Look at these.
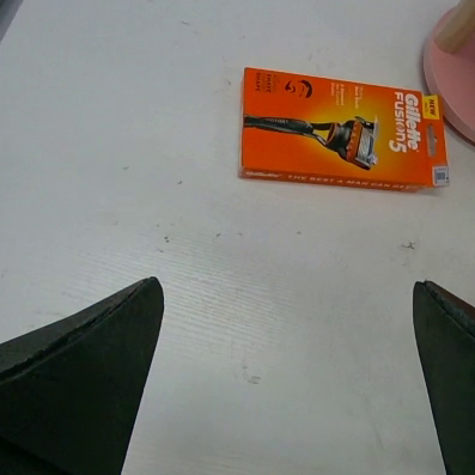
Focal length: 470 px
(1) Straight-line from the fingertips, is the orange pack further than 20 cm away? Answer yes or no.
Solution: yes
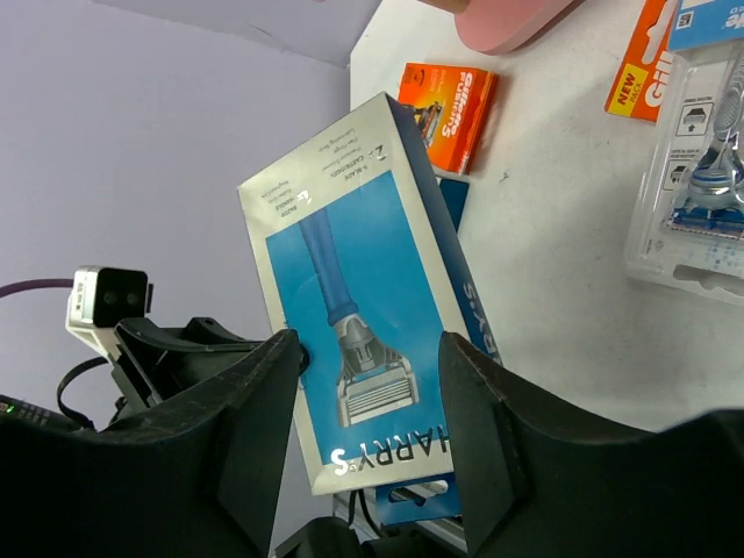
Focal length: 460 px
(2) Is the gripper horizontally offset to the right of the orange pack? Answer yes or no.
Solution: no
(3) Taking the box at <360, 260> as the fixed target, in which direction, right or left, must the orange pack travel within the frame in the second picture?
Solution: left
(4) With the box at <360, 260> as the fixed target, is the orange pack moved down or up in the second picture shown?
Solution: down
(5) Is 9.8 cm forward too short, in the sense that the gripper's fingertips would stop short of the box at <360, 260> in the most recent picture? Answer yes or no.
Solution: no
